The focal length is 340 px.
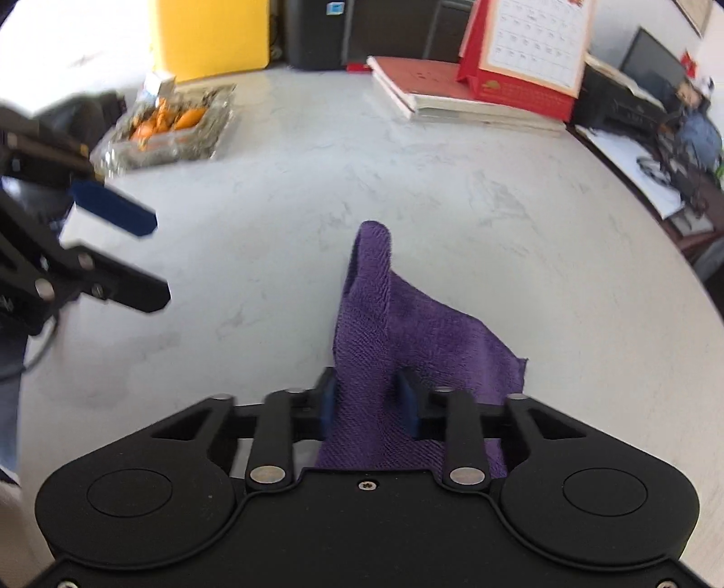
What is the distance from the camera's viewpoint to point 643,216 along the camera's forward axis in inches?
13.08

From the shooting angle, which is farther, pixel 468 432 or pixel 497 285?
pixel 497 285

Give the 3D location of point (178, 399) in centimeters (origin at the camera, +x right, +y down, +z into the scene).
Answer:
(-10.3, 5.6, 15.9)

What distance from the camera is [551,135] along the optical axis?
41.2 cm

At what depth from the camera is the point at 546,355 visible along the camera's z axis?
20.0 cm

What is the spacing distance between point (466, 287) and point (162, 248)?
222mm

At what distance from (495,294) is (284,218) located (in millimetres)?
163

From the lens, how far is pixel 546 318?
0.713 ft

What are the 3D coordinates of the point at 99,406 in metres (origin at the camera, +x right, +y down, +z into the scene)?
(-0.159, 0.065, 0.146)

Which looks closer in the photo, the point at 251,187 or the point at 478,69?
the point at 251,187

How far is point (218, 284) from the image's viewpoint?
0.205 meters

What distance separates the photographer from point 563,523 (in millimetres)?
39

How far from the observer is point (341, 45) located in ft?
1.351

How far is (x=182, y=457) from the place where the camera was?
56 mm

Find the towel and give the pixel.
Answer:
(389,326)

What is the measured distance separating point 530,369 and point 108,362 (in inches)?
10.47

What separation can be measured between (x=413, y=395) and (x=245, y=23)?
1.854 feet

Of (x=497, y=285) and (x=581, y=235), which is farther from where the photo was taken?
(x=581, y=235)
